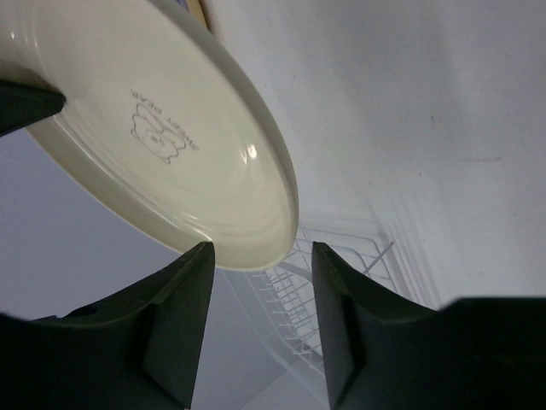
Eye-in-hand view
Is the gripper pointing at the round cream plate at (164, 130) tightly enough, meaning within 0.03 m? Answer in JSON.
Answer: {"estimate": false}
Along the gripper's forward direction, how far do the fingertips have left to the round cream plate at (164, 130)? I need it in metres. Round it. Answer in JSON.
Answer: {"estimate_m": 0.07}
